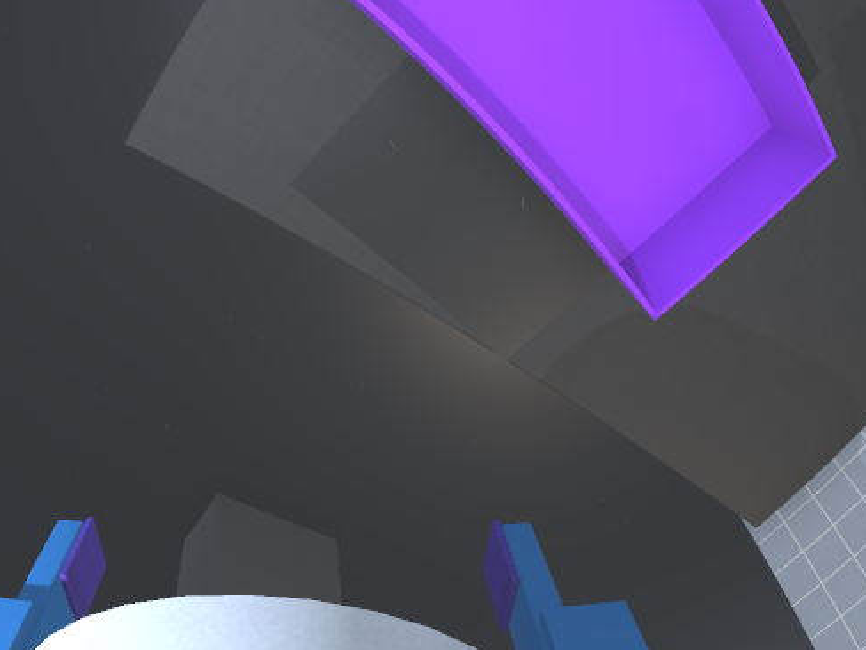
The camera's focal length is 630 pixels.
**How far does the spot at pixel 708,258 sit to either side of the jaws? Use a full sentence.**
I need to move sideways to line up with the spot at pixel 708,258, and the move is 272 millimeters to the right.

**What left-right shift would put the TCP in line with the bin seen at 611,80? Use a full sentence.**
The TCP must translate sideways to align with the bin seen at 611,80, by 201 millimeters to the right.

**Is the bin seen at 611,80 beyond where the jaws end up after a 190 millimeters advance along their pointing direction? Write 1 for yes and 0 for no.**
1

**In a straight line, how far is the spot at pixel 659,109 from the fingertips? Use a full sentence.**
From the end effector fingertips to the spot at pixel 659,109 it is 419 millimeters.

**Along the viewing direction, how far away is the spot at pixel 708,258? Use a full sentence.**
As far as I can tell, the spot at pixel 708,258 is 383 millimeters from the camera.

